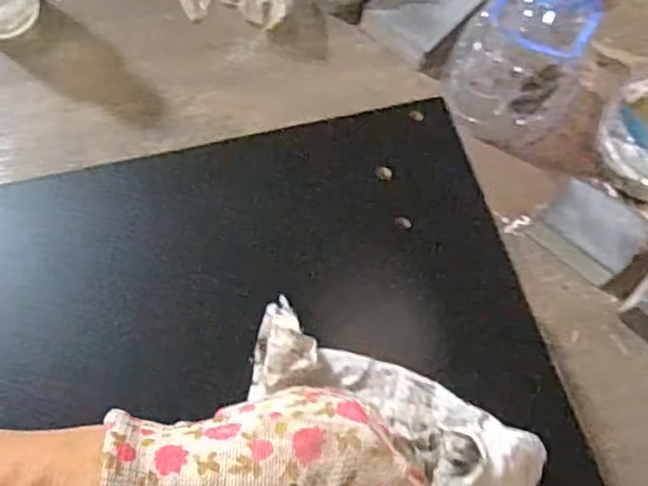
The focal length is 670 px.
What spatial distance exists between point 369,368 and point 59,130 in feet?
1.24

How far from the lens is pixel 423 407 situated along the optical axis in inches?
12.31

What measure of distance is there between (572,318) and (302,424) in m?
0.36

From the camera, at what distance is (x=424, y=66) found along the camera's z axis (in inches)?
24.30

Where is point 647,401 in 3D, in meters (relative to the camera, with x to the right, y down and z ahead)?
(0.227, 0.116, 0.522)

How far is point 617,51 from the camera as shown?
61.9cm

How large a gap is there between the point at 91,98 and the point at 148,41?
7.5 centimetres

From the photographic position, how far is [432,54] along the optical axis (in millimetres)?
614

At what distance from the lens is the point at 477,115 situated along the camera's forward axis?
613 millimetres

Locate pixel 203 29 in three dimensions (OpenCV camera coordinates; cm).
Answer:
(-11.2, -19.1, 61.4)

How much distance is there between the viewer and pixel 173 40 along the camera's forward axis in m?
0.60

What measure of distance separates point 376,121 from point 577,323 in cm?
24.5

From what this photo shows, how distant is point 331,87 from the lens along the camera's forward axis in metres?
0.61

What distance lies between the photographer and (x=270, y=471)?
0.22 meters

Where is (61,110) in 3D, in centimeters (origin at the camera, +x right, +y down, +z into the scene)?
(-22.9, -11.5, 56.5)

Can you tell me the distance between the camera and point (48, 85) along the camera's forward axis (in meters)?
0.57

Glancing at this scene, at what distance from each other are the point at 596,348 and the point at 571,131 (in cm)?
19.4

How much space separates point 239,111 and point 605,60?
0.32 m
